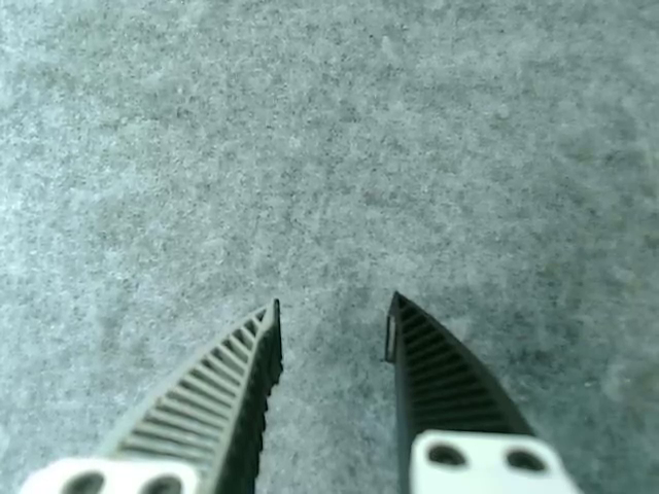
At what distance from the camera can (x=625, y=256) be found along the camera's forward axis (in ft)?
0.420

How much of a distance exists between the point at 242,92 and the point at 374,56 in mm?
43

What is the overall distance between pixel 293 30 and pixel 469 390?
121 millimetres

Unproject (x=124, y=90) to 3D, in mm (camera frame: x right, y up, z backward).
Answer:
(-67, 52, -153)

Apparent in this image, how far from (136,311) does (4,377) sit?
0.043 metres

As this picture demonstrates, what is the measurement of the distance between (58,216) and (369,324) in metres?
0.103

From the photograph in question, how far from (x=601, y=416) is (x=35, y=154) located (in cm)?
18.5

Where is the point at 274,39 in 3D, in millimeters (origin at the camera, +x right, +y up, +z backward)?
(-18, 68, -150)

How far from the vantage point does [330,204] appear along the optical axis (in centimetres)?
13.9

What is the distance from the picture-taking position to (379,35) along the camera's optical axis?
5.82 inches

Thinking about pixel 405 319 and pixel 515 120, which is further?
pixel 515 120

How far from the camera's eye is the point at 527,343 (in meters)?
0.126

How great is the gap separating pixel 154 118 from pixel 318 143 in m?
0.054

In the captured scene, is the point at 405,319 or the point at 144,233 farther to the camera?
the point at 144,233

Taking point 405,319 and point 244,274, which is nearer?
point 405,319

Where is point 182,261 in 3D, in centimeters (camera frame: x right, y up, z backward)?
(-4.4, -0.3, -14.0)

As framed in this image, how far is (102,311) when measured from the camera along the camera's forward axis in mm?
139

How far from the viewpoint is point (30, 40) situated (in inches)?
6.28

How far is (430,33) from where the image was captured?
14.7 centimetres

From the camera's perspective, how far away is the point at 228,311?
136 mm

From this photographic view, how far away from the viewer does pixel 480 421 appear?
8.1 cm
